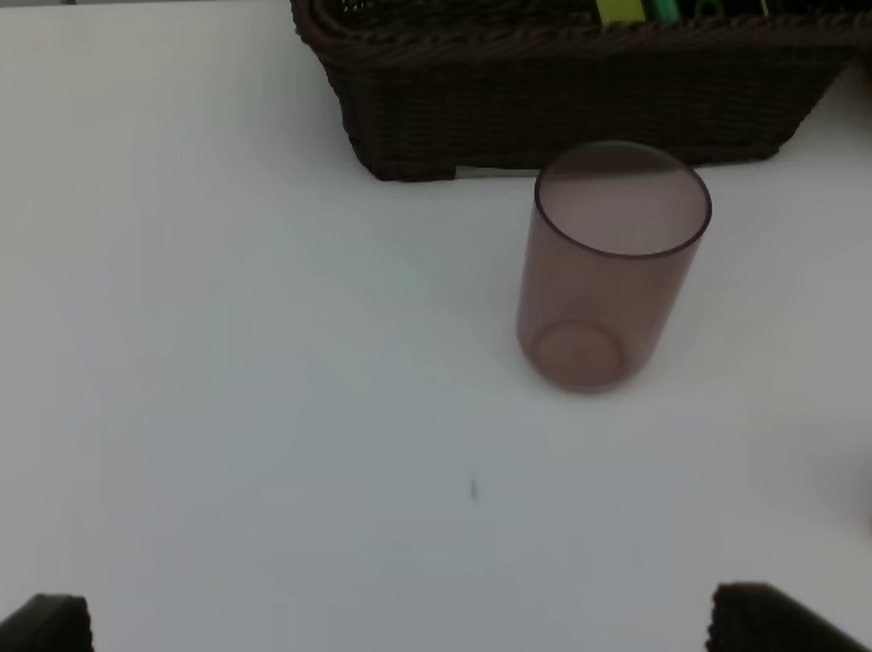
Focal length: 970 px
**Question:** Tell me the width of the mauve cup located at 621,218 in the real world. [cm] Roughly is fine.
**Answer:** Approximately 6 cm.

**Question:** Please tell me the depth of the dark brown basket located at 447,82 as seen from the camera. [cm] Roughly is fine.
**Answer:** 47 cm, roughly.

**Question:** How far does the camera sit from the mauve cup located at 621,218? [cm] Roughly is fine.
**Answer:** Its depth is about 41 cm.

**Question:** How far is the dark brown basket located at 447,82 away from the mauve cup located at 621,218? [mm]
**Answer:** Close to 118 mm.

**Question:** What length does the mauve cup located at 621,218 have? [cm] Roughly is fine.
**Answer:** I make the mauve cup located at 621,218 about 11 cm.

